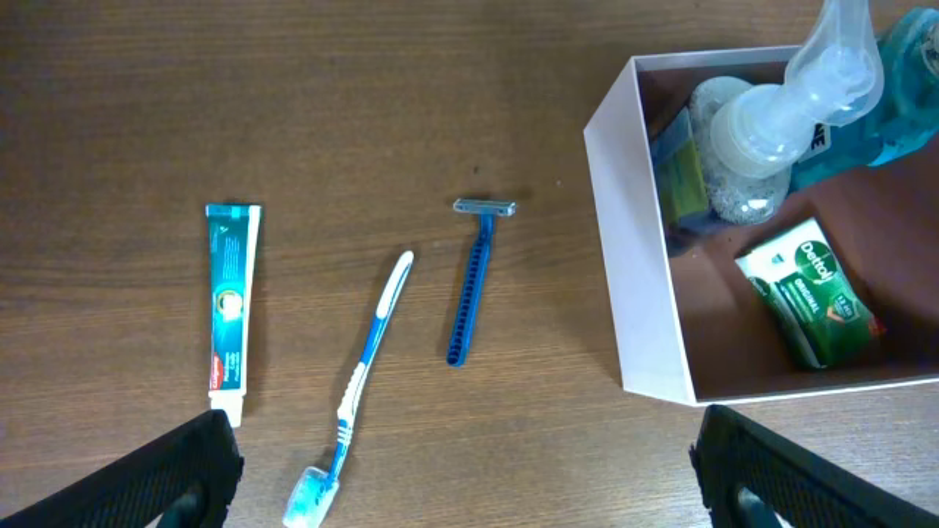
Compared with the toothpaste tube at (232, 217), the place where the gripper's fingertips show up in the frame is lower.
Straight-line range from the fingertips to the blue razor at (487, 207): 243 millimetres.
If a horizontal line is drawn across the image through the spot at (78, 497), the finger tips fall above it.
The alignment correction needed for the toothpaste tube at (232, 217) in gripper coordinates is 160 millimetres to the left and 40 millimetres down.
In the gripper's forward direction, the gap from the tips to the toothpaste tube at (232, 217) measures 229 millimetres.
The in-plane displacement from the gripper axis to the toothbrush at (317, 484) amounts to 94 millimetres to the left and 177 millimetres down.
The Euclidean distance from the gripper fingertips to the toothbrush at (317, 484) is 239 millimetres.
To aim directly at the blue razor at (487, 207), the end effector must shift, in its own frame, down.
